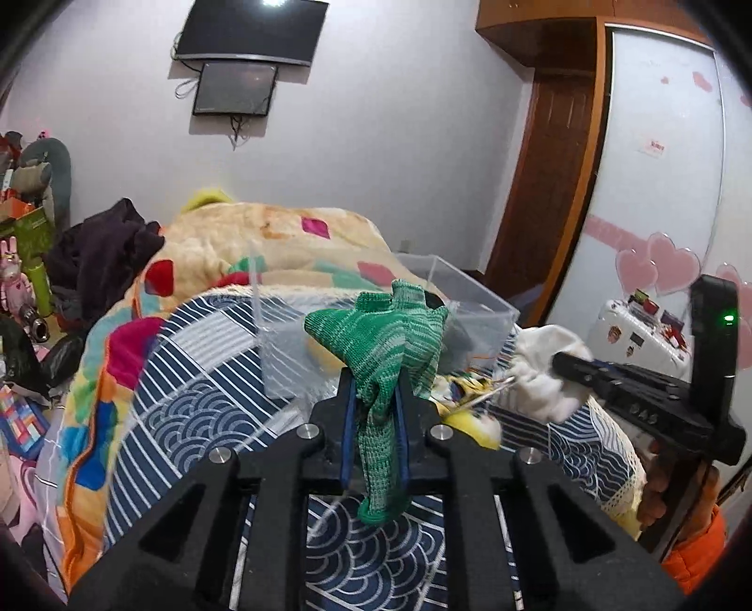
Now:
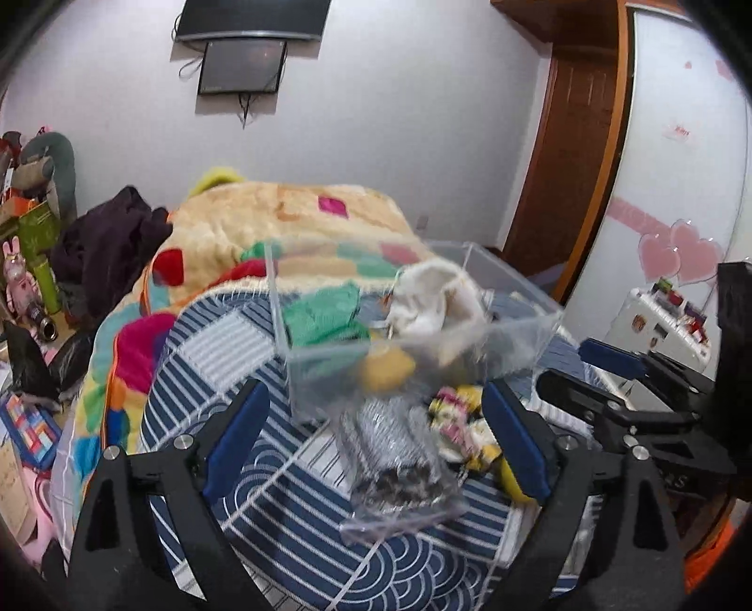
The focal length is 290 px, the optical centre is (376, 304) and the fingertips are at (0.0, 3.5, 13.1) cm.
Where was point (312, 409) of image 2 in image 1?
[282, 388]
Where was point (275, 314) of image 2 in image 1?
[256, 312]
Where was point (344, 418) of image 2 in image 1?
[310, 394]
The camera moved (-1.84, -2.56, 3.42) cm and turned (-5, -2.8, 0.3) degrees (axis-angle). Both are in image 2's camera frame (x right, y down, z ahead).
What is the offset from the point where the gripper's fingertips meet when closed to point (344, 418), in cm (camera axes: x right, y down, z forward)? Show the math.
In image 1: (310, 394)
Lens distortion: small
With the camera's turn undone = (310, 394) rotated by (5, 2.8, -0.3) degrees = (326, 366)
Parallax in y = 366 - 418 = -52 px
Pixels from centre = 366 - 304 = 62 px
Depth = (focal length × move down - pixels from centre × move ahead) / parallax = (290 × (-2.56) - 62 × 3.42) / (-52) = (-742.4 - 212.04) / (-52) = -954.44 / (-52) = 18.4 cm
Right of the camera ≈ -2.2 cm
Down from the camera ≈ 7.6 cm
Offset = (right, down, depth) - fingertips = (-2.2, 7.6, 18.4) - (0.0, 3.5, 13.1) = (-2.2, 4.1, 5.3) cm
Would closing now pinch that exact spot? no
